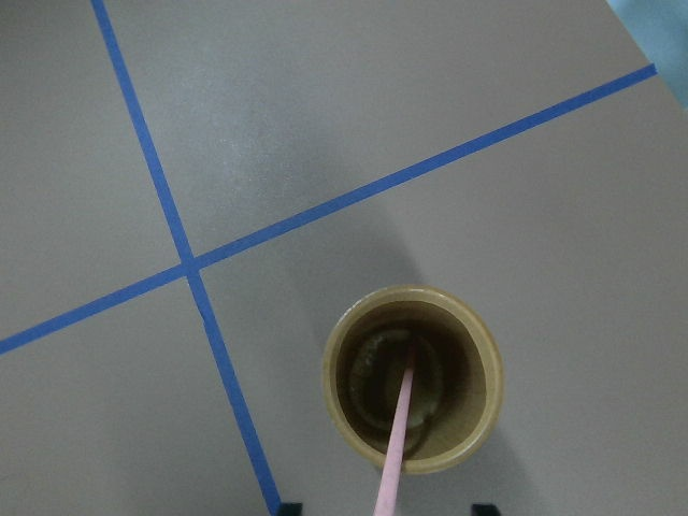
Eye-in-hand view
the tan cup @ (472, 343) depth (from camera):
24cm.
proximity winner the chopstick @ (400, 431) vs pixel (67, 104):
The chopstick @ (400, 431).
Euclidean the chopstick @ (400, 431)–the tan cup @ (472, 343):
5cm.
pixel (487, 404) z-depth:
22cm.
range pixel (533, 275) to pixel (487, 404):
16cm.
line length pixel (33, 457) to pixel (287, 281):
21cm.
